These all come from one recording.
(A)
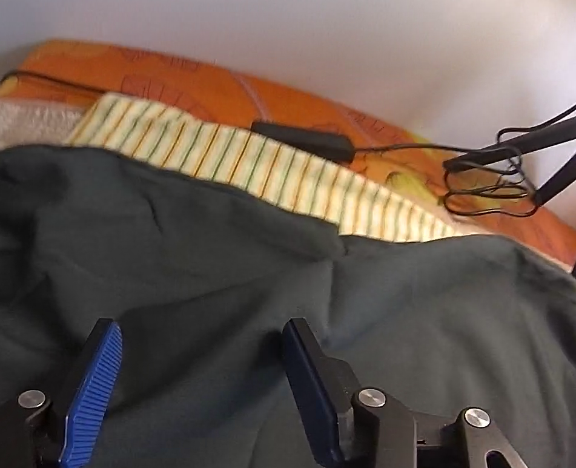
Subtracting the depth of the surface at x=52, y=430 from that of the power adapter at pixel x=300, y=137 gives 0.157 metres.
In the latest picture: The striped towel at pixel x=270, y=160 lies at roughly 0.194 metres from the camera.
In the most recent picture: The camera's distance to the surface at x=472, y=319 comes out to 0.179 metres.
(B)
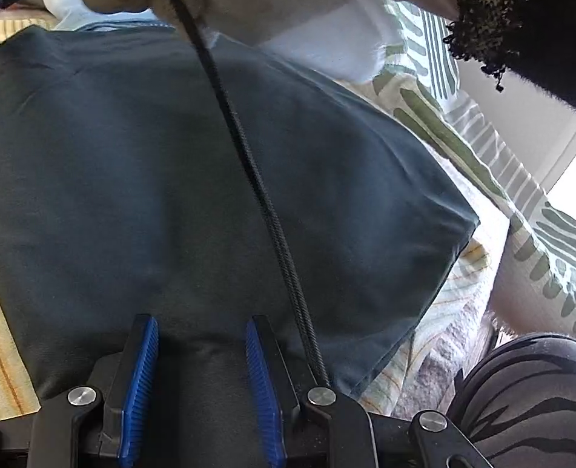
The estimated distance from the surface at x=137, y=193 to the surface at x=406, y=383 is 0.148 metres.
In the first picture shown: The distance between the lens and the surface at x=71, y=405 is 0.063 metres.
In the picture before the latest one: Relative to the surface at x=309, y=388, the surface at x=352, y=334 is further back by 0.050 metres.
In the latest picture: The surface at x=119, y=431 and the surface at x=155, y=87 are 0.170 metres apart.
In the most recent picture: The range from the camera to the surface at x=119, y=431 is 0.060 metres.
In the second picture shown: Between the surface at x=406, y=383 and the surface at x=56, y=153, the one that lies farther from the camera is the surface at x=406, y=383.
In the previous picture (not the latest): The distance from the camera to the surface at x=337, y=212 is 0.193 metres.
